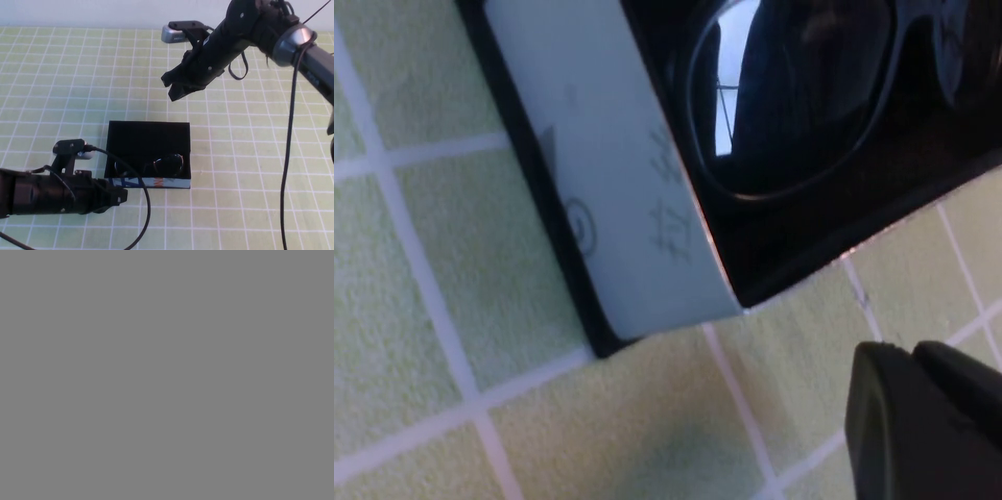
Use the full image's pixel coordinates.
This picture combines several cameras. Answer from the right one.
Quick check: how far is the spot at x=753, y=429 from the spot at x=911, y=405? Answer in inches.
approximately 1.7 inches
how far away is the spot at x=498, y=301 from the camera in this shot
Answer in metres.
approximately 0.102 metres
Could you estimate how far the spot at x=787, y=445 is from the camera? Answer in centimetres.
approximately 13.0 centimetres
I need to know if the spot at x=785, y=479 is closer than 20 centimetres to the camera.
yes
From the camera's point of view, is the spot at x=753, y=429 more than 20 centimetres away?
no
